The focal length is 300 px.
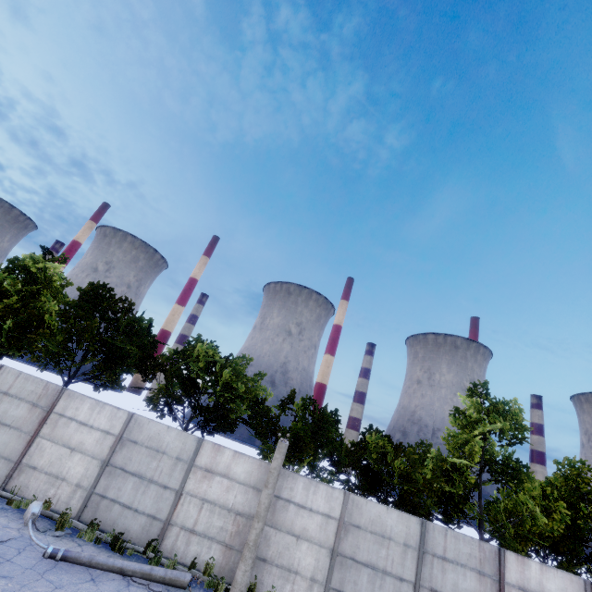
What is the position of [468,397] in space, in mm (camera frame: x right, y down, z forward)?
(9434, 5539, 16188)

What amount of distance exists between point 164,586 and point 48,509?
505 cm

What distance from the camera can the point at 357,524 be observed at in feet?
34.9

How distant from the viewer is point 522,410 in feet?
49.5

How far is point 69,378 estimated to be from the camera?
673 inches

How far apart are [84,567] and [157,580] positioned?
202 cm

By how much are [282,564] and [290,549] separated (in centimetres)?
48

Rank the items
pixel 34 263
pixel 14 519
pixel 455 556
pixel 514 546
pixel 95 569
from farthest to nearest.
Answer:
pixel 34 263
pixel 514 546
pixel 455 556
pixel 14 519
pixel 95 569

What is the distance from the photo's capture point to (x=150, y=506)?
1062 centimetres

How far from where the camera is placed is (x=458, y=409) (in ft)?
50.8

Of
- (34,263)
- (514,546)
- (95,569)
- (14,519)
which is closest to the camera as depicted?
(95,569)

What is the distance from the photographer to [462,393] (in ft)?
259

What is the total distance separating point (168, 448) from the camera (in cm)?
1141

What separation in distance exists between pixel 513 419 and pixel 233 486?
1317cm

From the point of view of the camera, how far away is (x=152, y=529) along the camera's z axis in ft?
34.0

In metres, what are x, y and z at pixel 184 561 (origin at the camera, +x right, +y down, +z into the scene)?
(-3.78, 8.99, 10.04)

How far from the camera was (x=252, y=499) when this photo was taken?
10.8 metres

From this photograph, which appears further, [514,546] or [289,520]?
[514,546]

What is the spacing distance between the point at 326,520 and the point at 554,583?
26.8 ft

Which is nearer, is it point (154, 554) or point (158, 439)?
point (154, 554)

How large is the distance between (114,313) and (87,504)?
1167 cm

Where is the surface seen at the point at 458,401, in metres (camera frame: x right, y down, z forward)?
(42.68, 27.84, 77.81)
